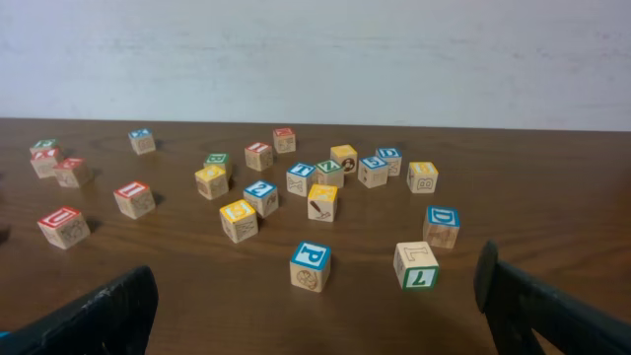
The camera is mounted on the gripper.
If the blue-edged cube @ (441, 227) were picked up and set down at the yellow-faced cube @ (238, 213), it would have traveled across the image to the left.
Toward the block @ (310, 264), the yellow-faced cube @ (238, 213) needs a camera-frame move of 78 mm right, 38 mm down and 62 mm back.
